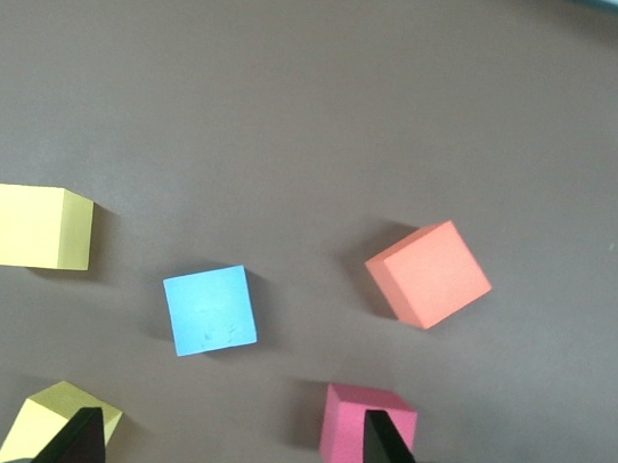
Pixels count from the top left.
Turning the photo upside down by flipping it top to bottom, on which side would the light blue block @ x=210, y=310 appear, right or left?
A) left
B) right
A
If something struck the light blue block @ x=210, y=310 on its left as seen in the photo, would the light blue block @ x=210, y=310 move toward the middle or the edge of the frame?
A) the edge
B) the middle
B
